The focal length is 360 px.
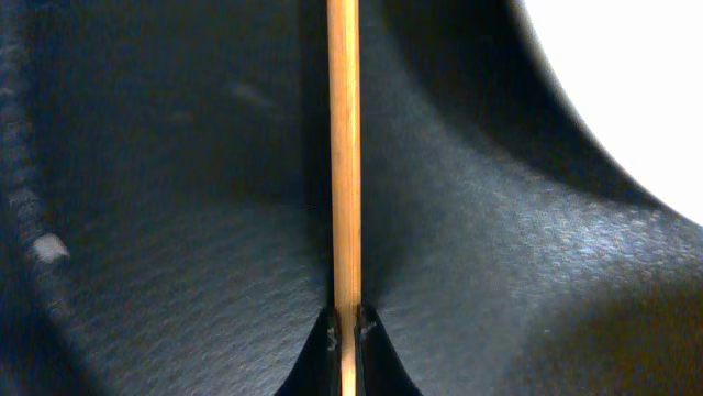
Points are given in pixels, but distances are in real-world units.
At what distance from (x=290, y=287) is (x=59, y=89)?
7.9 cm

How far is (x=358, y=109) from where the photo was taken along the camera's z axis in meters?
0.091

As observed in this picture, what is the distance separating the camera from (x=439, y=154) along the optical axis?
9.5cm

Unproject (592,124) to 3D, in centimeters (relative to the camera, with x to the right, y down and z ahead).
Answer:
(5.7, -1.8, 8.4)

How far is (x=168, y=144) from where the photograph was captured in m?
0.093

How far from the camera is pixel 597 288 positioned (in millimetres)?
102

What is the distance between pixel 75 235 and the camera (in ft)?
0.318

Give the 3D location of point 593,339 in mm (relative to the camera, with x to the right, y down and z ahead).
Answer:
(72, 42, 105)

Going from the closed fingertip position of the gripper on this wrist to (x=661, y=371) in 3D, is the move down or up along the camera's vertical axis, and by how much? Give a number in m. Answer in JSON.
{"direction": "down", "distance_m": 0.019}

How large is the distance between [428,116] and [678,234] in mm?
79

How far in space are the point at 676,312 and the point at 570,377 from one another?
36 mm

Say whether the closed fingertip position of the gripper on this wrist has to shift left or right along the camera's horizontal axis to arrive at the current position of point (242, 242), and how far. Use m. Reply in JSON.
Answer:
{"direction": "left", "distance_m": 0.029}

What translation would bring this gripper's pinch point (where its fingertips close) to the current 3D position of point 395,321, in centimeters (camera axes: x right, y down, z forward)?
(1.4, 0.2, 0.8)

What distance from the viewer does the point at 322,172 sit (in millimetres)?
95

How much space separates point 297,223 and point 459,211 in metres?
0.045

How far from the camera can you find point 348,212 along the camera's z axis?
0.095m

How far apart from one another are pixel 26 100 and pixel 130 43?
0.031 metres

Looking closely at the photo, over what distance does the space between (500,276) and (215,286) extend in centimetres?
8.1

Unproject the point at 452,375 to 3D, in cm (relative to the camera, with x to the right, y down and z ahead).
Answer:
(3.0, 5.3, 10.7)

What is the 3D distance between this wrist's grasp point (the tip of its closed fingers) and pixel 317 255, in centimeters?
2.0

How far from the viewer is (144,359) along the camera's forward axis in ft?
0.342

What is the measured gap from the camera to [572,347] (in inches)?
4.17
